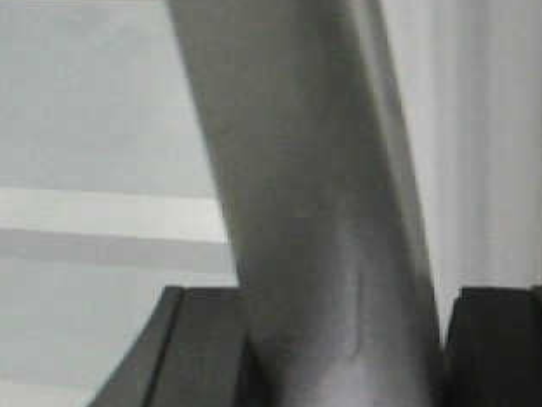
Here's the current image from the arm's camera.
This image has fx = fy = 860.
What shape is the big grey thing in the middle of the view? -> Long and straight, like a bar
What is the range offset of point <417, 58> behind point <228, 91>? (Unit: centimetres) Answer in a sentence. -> The front-to-back separation from point <228, 91> back to point <417, 58> is 14.2 cm.
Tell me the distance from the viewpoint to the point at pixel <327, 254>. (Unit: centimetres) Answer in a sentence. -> Measured from the camera, the point at pixel <327, 254> is 8.5 cm away.
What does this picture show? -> A blurry close-up of a smooth grey object rising between two dark gripper fingers, with a pale background crossed by a white band.
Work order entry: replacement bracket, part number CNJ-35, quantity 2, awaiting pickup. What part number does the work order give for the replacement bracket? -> The part number is CNJ-35.
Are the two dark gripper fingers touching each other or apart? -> Apart
